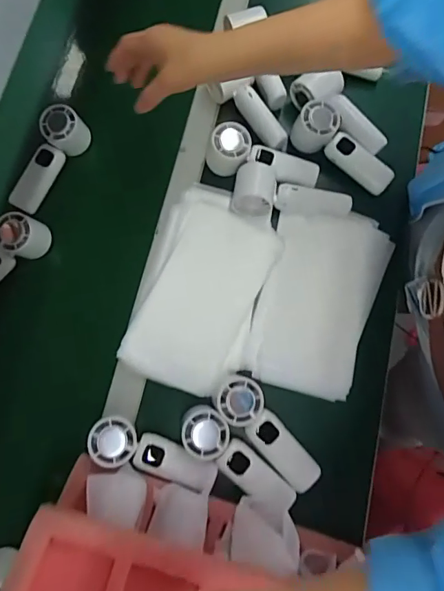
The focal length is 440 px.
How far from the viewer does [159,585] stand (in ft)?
1.343

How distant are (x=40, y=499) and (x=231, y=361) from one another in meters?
0.293

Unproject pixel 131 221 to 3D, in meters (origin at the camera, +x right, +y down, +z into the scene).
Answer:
(-0.134, -0.110, 0.630)

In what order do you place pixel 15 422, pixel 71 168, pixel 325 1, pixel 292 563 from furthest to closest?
1. pixel 71 168
2. pixel 15 422
3. pixel 292 563
4. pixel 325 1

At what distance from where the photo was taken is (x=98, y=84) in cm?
58.7

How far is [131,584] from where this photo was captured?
0.406 metres

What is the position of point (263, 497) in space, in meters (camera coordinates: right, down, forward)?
(0.046, 0.226, 0.504)

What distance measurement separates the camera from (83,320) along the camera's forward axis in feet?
1.935

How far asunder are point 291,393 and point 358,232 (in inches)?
9.24

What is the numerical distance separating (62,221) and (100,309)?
0.138 metres

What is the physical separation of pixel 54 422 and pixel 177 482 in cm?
17.4

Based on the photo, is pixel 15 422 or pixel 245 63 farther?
pixel 15 422

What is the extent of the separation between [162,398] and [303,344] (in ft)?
0.642

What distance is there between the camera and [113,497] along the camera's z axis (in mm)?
468

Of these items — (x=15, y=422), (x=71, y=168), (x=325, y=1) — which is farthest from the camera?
(x=71, y=168)

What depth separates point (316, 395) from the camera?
22.18 inches

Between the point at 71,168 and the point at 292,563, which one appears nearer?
the point at 292,563

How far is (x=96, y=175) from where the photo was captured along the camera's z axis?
0.622m

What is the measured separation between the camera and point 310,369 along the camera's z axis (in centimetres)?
56.8

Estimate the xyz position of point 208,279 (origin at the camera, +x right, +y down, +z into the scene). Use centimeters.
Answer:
(-1.8, -2.2, 58.2)

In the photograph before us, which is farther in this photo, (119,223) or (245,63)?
(119,223)

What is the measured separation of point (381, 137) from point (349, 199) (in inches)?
4.07

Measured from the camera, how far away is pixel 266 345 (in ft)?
1.890
